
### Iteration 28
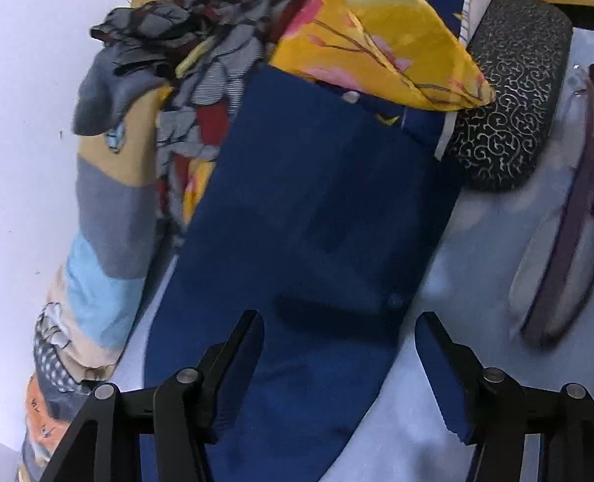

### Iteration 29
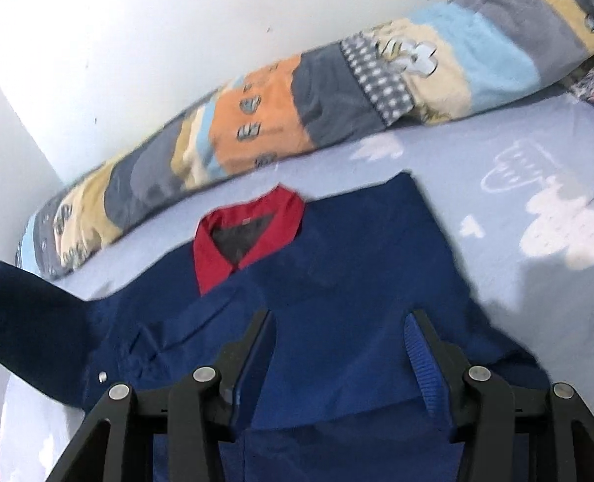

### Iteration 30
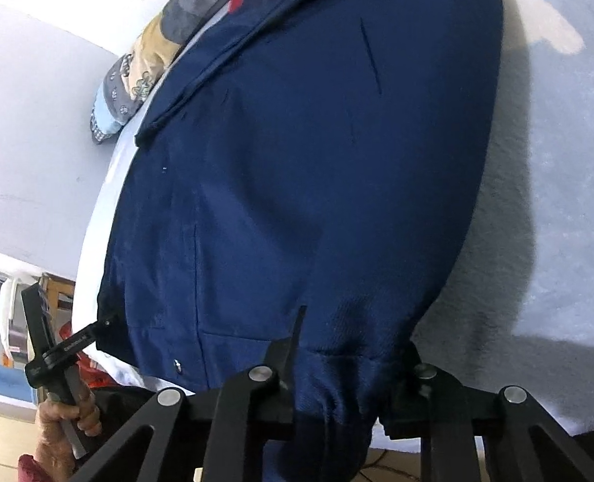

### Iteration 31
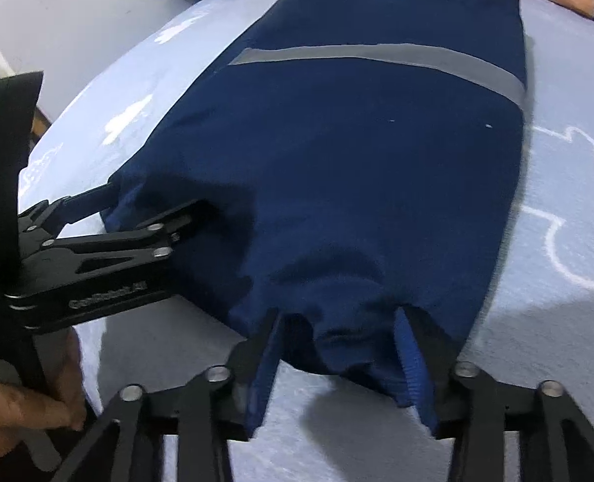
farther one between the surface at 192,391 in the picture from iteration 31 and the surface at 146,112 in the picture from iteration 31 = The surface at 146,112 in the picture from iteration 31
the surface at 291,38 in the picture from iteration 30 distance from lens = 0.218 metres
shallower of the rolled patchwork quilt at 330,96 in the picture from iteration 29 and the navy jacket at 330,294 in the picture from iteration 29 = The navy jacket
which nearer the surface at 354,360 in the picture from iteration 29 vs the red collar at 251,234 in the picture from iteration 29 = The surface at 354,360 in the picture from iteration 29
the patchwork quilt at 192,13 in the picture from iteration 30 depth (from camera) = 0.567 metres
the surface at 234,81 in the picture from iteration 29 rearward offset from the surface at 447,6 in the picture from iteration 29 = 0.345 metres
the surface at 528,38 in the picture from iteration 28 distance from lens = 0.099 metres
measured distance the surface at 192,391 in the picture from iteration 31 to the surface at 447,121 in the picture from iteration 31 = 0.152 metres
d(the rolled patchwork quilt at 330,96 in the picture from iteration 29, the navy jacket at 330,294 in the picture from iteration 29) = 0.311 metres
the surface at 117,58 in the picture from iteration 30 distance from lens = 1.114 metres
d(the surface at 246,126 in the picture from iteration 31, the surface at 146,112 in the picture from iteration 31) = 0.240 metres
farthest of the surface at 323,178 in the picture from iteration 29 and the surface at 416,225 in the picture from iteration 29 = The surface at 323,178 in the picture from iteration 29
